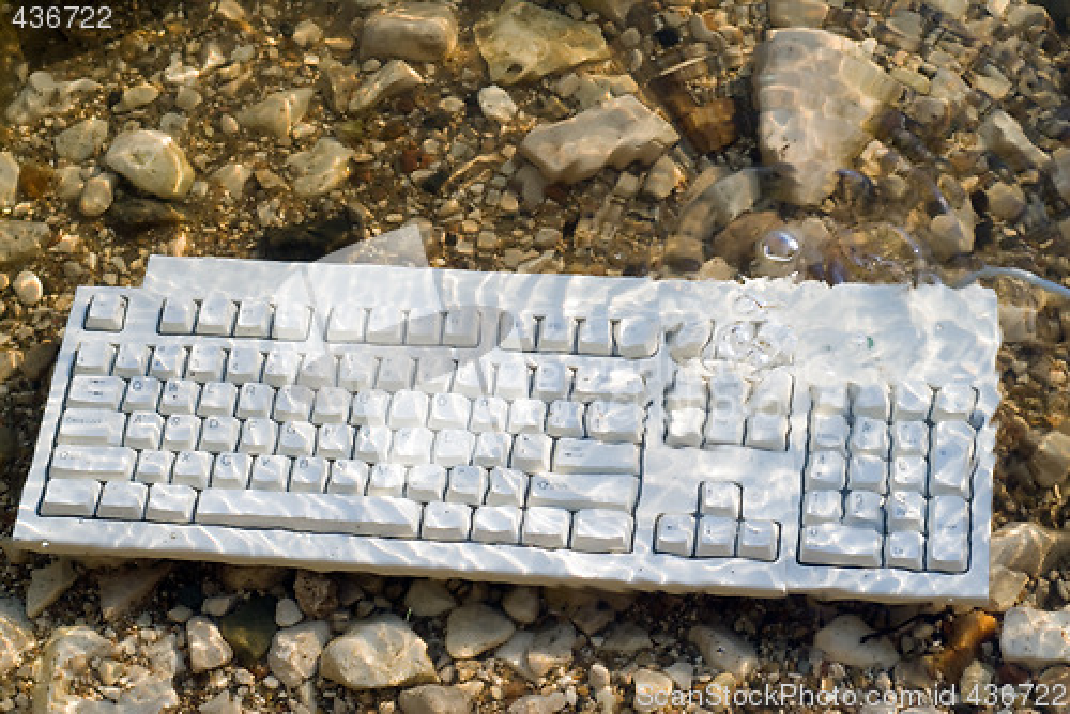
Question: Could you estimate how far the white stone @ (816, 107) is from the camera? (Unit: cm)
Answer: 113.8 cm.

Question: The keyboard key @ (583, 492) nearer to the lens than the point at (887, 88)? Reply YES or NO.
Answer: YES.

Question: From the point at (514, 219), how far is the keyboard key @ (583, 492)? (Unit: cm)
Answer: 21.0 cm.

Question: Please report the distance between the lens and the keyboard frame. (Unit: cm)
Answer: 99.2 cm.

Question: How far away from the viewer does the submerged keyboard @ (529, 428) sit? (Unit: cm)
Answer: 99.8 cm.

